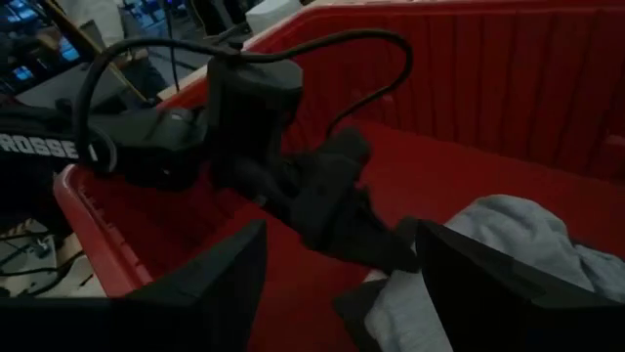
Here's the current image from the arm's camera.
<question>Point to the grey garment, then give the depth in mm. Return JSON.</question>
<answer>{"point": [508, 243], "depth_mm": 246}</answer>
